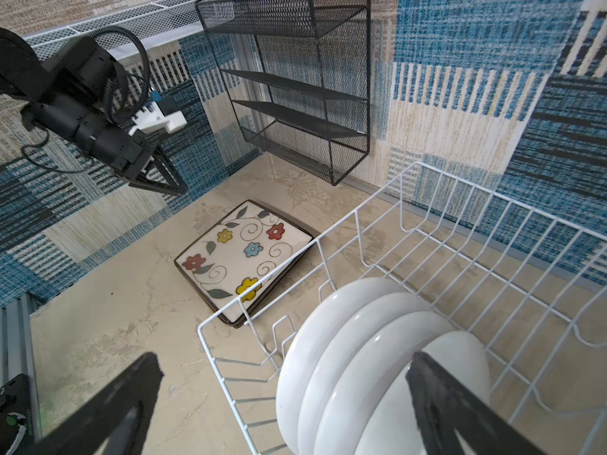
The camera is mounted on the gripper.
from the fingertips, is the square flowered plate at 254,239 under 800 mm away
yes
gripper to the round white plate at 353,296: go left or go right?
right
What is the forward (approach-axis) distance from the jaw tips to the round white plate at 353,296, in millimeters?
about 128 mm
